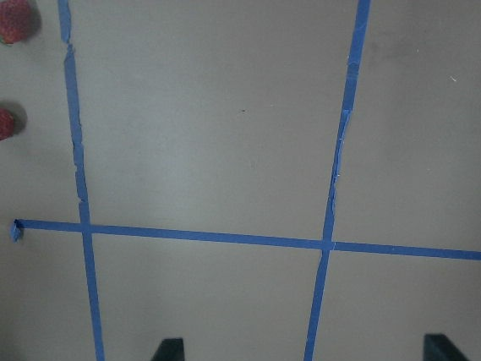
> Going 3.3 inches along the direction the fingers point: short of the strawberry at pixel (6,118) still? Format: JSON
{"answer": true}
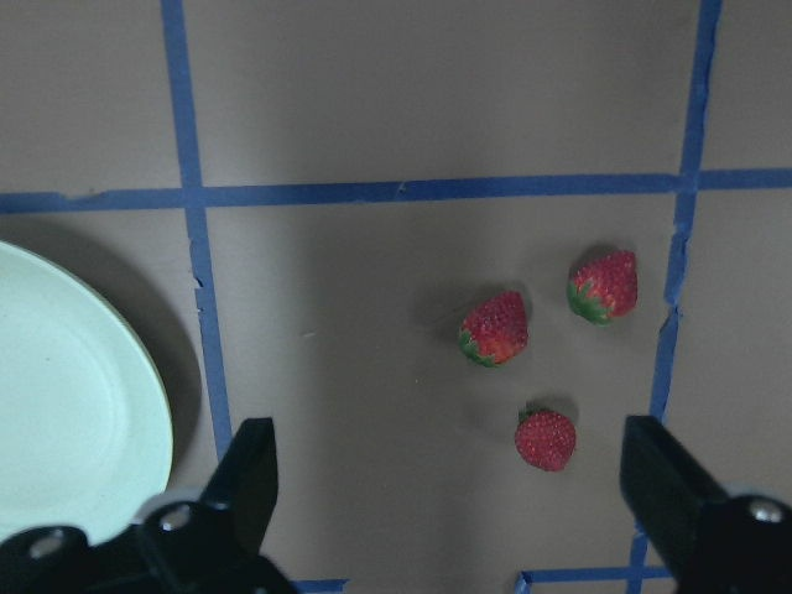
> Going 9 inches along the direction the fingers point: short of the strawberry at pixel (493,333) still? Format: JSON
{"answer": false}
